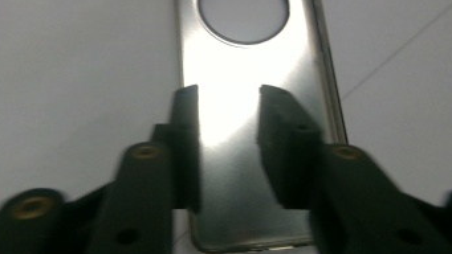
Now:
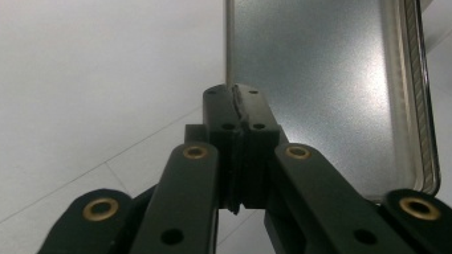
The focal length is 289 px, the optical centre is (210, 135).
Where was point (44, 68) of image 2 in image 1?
[83, 27]
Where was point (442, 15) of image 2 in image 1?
out of view
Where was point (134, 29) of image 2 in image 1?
out of view
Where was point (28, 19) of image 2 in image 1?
out of view
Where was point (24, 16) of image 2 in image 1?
out of view
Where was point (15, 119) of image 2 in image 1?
[62, 133]
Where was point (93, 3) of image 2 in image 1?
out of view
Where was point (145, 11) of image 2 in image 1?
out of view
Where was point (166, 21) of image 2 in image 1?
out of view
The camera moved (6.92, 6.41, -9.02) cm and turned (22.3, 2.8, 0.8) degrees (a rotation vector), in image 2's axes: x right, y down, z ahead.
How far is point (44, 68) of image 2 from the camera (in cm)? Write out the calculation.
Same point in image 1: (83, 27)
Lens distortion: small
Without the rotation = (83, 27) rotated by (-22.3, -2.8, -0.8) degrees = (74, 145)
Parallax in y = 145 - 68 = 77 px
Pixels from centre = 145 - 135 = 10 px
Depth = (focal length * move down - pixels from centre * move ahead) / parallax = (289 * 6.41 - 10 * (-9.02)) / 77 = (1852.49 - (-90.2)) / 77 = 1942.69 / 77 = 25.2 cm
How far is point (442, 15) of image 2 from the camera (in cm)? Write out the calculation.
Same point in image 1: out of view, so can't triangulate
Depth ≈ 39.3 cm
